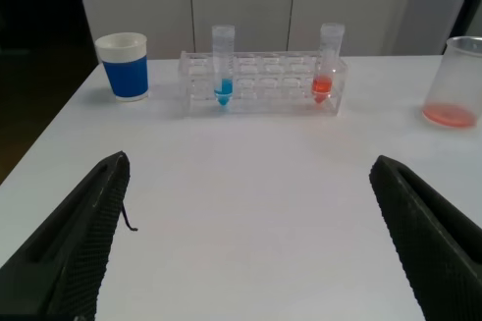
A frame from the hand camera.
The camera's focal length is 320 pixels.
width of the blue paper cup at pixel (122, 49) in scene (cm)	6.6
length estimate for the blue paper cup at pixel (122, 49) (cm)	10.8
